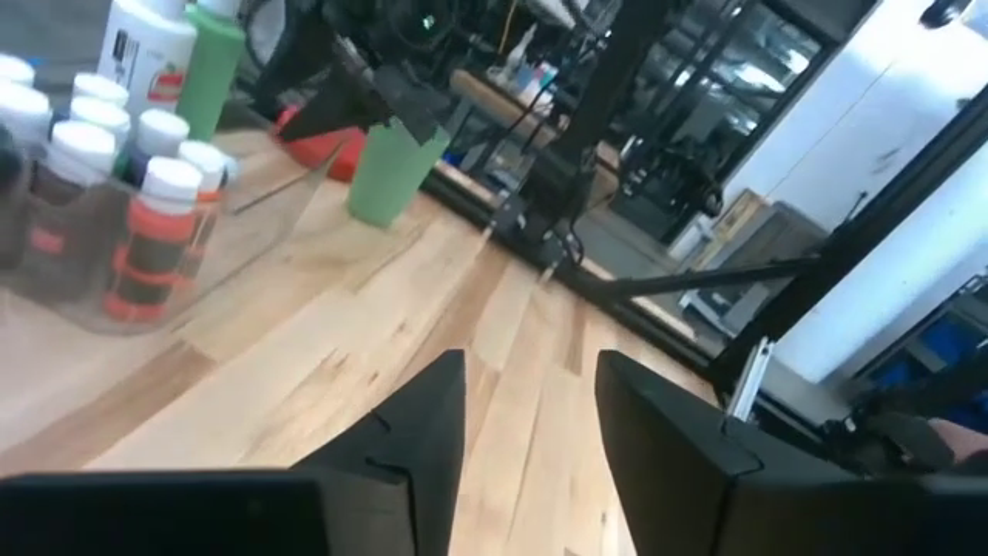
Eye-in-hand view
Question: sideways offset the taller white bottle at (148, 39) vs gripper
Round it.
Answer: 10 inches to the left, more or less.

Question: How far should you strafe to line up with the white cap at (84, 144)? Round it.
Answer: Estimate: 9 inches to the left.

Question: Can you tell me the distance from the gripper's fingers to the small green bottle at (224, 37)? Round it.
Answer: That's about 16 inches.

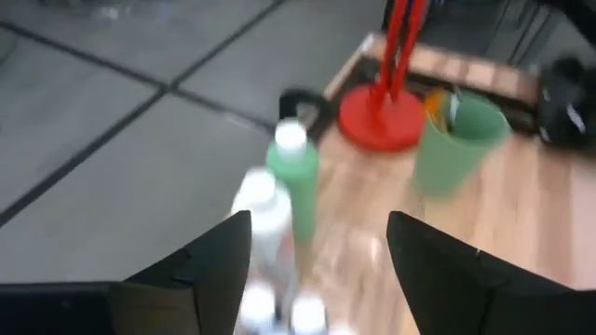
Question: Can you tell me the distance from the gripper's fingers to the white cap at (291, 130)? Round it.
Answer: That's about 7 inches.

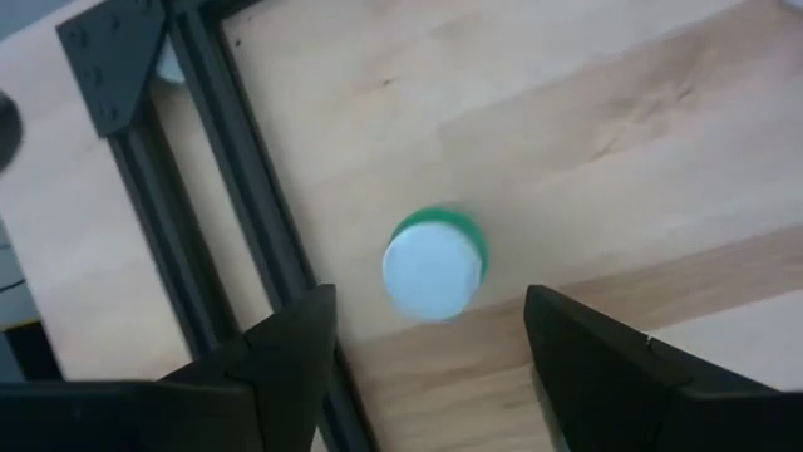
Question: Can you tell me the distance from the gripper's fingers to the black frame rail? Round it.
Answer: That's about 8 inches.

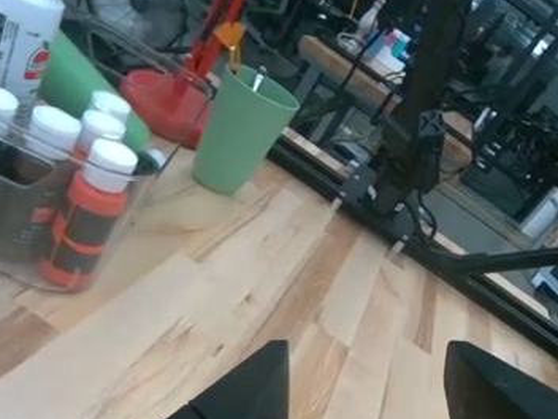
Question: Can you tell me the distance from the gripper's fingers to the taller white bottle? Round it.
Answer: That's about 13 inches.

